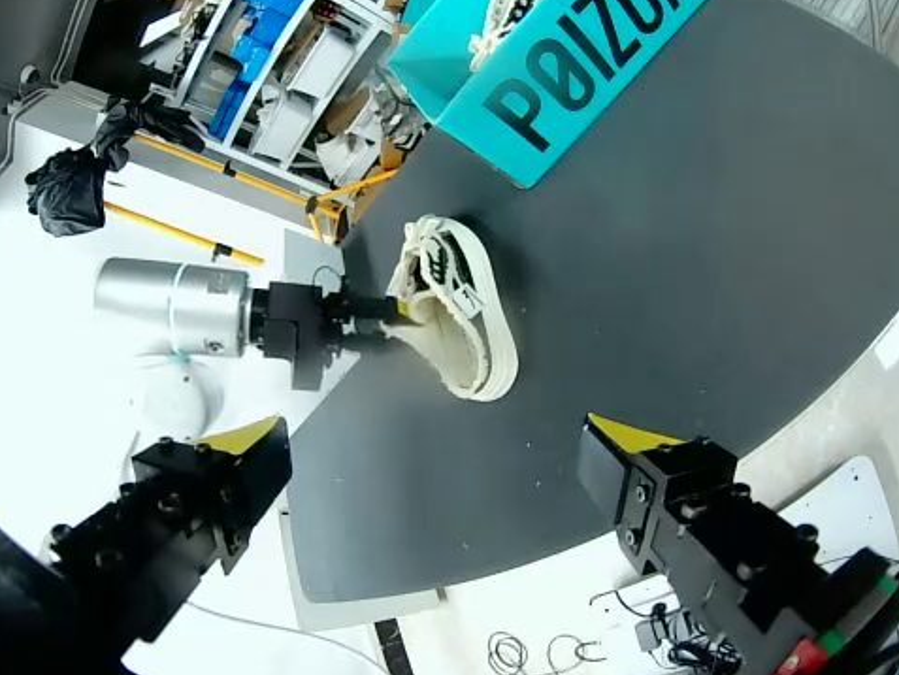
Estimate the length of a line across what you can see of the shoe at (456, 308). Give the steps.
True size ≈ 12.8 cm
Endpoints: (385, 330), (497, 296)
Size in the image = √((497 - 385)² + (330 - 296)²) = 117 px
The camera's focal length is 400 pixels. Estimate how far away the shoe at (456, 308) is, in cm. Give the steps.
Distance = focal length × true size / size in the image = 400 × 12.8 / 117 = 43.8 cm
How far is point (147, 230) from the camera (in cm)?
169.6
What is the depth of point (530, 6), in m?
0.43
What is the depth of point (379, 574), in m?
0.46
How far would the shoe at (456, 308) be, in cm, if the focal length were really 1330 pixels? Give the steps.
Distance = focal length × true size / size in the image = 1330 × 12.8 / 117 = 145.5 cm
